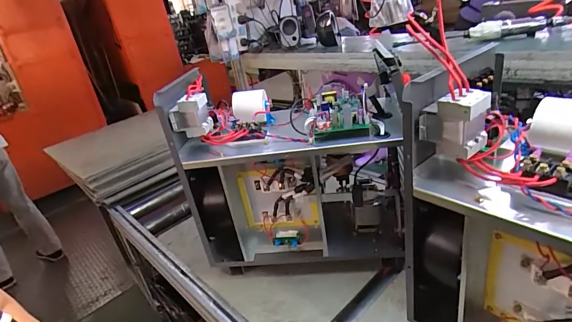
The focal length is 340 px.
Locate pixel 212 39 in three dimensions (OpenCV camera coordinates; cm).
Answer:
(-27.1, -44.7, 126.8)

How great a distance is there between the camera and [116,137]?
68.35 inches

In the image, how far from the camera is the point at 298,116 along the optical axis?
2.678 feet

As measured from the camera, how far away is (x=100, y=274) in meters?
2.19

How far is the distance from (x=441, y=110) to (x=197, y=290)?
0.68 meters

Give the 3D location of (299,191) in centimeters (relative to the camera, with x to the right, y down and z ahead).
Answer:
(2.9, 6.7, 73.8)

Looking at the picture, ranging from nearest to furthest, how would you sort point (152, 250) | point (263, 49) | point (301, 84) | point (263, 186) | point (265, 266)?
point (263, 186) < point (265, 266) < point (152, 250) < point (263, 49) < point (301, 84)

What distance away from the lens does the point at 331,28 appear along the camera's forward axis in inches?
48.34

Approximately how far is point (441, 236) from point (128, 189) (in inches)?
46.22

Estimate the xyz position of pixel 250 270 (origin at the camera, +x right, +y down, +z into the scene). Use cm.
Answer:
(-8.8, 27.1, 84.9)

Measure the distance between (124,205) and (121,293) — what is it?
3.390ft

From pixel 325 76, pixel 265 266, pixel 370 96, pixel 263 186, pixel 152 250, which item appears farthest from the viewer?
pixel 325 76

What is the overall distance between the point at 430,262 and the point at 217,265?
1.598 feet

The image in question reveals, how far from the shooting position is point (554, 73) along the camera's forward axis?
2.285 feet

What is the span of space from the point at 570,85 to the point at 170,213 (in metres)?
1.16

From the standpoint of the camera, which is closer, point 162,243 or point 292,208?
point 292,208

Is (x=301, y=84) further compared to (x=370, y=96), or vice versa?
(x=301, y=84)

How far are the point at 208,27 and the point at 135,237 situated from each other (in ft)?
2.60

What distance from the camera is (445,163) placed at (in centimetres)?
52.1

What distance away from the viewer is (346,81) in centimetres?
117.4

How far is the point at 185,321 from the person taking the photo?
119.6cm

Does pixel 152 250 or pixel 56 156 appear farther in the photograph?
pixel 56 156

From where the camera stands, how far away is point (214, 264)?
830 millimetres
